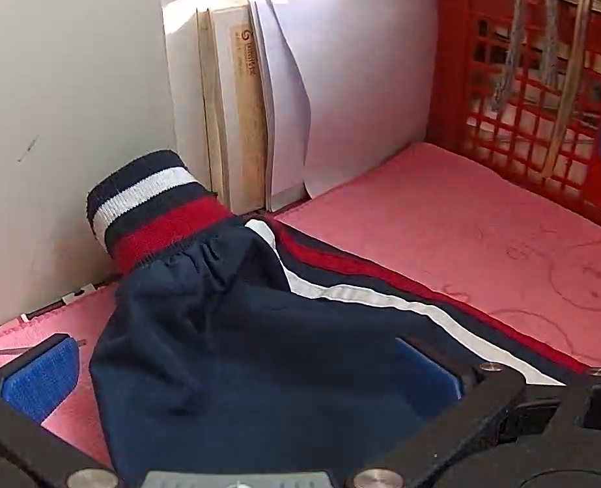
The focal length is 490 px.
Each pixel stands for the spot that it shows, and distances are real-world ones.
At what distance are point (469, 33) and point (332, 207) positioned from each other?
6.54 inches

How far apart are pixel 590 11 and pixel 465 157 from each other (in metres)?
0.158

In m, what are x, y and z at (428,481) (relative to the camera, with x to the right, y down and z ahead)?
(0.020, 0.035, 0.065)

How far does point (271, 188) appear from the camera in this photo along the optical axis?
28.1 centimetres

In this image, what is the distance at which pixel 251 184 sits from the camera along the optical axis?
0.279m

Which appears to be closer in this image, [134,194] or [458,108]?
[134,194]

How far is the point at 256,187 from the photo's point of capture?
28.1cm

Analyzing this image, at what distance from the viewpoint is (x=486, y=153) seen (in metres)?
0.341

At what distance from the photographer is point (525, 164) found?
1.049 ft

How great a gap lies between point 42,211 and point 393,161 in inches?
9.03

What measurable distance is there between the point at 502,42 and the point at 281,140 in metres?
0.171

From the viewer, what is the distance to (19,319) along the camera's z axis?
0.200 m

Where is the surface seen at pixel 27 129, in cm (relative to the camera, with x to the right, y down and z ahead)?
(-11.0, -4.7, 17.1)

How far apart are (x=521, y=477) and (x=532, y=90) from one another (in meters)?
0.299

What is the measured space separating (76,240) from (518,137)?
0.956 ft

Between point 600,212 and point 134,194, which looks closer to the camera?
point 134,194

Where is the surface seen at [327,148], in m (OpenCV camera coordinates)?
(0.017, -0.059, 0.296)

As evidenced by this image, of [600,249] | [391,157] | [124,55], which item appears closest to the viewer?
[124,55]

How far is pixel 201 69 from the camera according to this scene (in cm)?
22.4

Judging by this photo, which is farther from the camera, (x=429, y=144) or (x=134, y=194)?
(x=429, y=144)

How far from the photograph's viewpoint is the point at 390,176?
0.315m

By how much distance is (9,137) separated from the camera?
167 millimetres

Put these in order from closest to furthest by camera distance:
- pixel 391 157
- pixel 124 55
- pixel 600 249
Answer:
pixel 124 55, pixel 600 249, pixel 391 157
